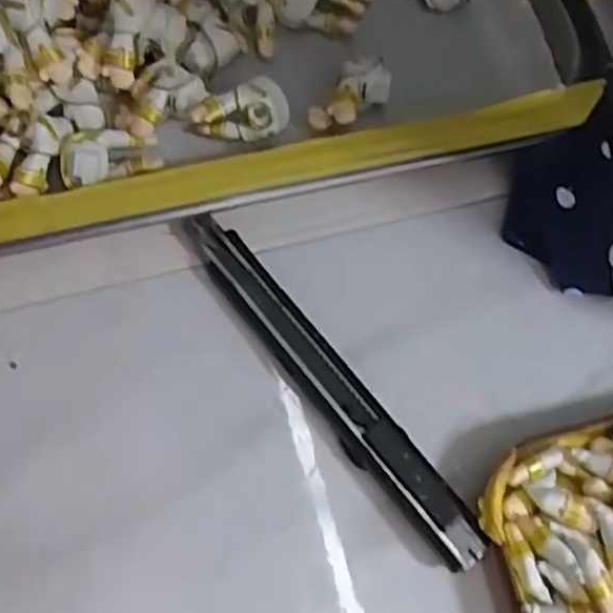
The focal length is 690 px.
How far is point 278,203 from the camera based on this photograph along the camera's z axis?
22.0 cm

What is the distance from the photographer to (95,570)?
19.1 cm

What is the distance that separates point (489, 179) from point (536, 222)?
2.2cm

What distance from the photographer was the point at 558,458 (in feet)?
0.677

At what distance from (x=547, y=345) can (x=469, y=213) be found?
53 mm

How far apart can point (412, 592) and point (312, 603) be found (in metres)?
0.029

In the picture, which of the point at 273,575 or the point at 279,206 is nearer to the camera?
the point at 273,575

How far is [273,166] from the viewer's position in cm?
21.8

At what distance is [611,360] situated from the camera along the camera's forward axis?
0.229 meters

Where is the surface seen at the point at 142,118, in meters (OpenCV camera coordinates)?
(-0.053, -0.061, 0.224)

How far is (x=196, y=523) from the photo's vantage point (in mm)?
199

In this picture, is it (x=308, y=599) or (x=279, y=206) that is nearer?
(x=308, y=599)

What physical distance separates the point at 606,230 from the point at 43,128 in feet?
0.615

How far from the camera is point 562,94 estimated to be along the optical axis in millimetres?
237

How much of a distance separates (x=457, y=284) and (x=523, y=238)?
0.093 feet

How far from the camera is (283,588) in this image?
0.195 metres

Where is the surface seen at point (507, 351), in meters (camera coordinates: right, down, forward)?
(0.066, 0.015, 0.229)

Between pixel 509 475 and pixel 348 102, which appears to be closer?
pixel 509 475

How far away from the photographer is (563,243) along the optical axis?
0.777ft

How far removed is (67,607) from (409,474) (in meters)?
0.100

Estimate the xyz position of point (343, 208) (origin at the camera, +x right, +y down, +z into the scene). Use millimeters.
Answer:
(12, -32, 229)
